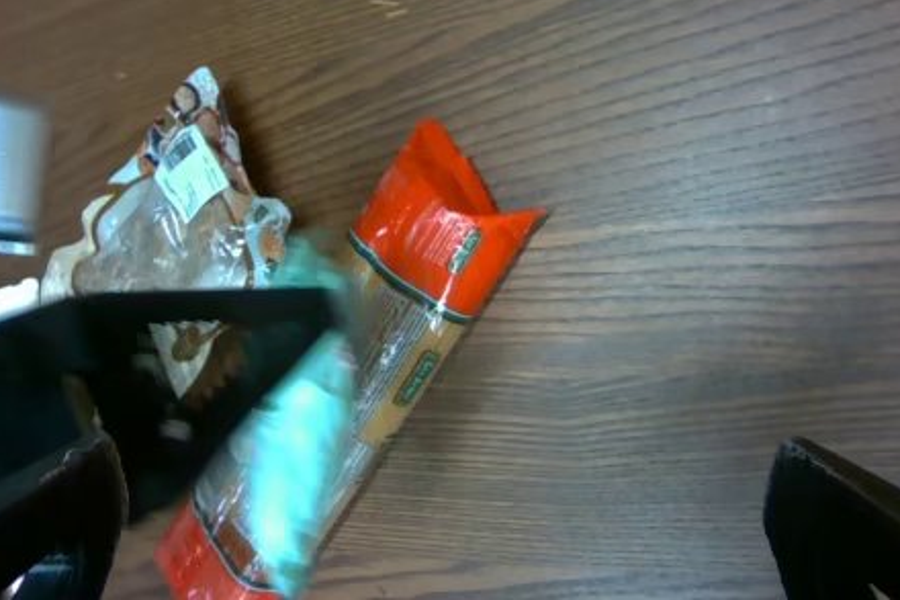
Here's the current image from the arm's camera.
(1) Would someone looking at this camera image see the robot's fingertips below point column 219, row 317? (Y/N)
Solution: Y
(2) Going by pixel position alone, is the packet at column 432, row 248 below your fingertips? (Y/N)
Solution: N
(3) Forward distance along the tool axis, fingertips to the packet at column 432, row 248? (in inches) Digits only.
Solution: 8.4
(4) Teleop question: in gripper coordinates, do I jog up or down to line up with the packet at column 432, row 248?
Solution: down
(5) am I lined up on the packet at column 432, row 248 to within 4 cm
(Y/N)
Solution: N
